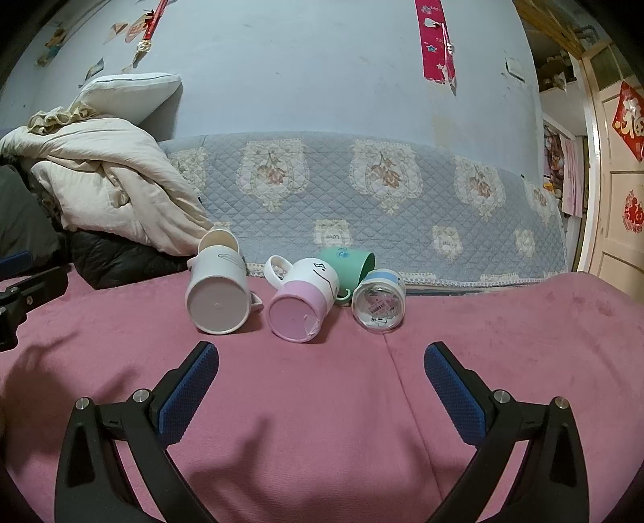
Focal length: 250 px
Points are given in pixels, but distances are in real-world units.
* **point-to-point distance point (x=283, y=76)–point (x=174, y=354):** 80.5 centimeters
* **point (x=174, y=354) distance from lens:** 20.4 centimeters
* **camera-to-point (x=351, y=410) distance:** 19.1 centimeters
